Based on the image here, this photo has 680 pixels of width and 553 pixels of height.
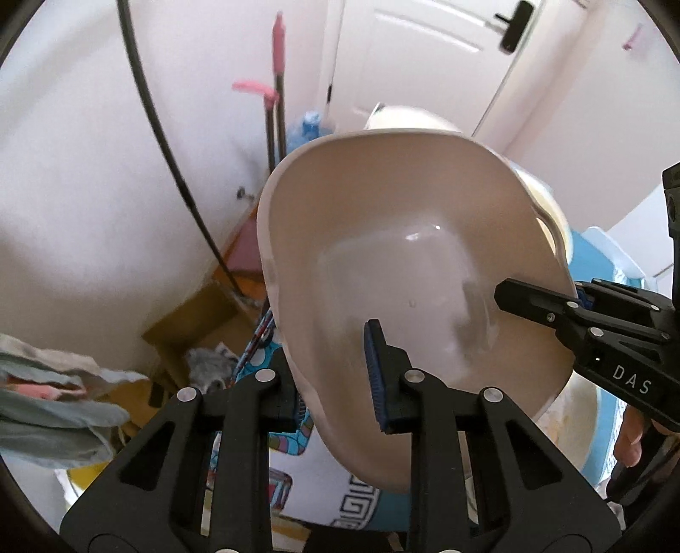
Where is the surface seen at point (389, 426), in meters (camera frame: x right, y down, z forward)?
(0.015, 0.048, 0.067)

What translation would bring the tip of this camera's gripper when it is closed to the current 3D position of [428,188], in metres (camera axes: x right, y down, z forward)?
(0.062, -0.089, 0.039)

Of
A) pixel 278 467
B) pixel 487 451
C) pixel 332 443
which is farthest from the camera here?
pixel 278 467

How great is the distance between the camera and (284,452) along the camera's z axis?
0.499 ft

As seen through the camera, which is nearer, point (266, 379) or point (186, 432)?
point (186, 432)

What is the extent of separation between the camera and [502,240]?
159 millimetres

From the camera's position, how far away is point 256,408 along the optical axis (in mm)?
67

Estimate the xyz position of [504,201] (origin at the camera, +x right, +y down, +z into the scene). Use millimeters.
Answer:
(116, -45, 152)

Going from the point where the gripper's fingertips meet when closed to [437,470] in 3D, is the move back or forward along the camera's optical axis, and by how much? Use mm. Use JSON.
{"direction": "back", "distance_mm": 87}

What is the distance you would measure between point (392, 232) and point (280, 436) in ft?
0.547

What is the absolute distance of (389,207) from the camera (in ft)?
0.559

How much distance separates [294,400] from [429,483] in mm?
50

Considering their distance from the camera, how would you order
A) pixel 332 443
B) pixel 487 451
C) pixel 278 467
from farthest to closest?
1. pixel 278 467
2. pixel 332 443
3. pixel 487 451

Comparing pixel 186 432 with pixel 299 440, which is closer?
pixel 186 432

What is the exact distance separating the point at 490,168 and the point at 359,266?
0.370 feet

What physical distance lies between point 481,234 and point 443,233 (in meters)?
0.029

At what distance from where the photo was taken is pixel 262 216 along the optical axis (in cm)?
9.6

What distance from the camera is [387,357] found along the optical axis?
92 mm

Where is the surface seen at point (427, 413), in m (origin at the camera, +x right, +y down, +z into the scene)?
(0.025, 0.041, 0.062)

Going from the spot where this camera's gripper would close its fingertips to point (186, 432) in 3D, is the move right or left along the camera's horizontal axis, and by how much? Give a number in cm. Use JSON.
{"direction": "left", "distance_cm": 4.2}

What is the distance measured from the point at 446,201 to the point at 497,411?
0.488 ft

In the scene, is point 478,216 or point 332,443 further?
point 478,216

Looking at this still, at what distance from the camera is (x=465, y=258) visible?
17.5 cm

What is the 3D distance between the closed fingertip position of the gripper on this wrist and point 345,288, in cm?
3.8

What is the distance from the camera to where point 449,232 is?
0.588 ft

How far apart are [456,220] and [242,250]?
100.7 centimetres

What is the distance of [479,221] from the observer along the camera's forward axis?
0.167m
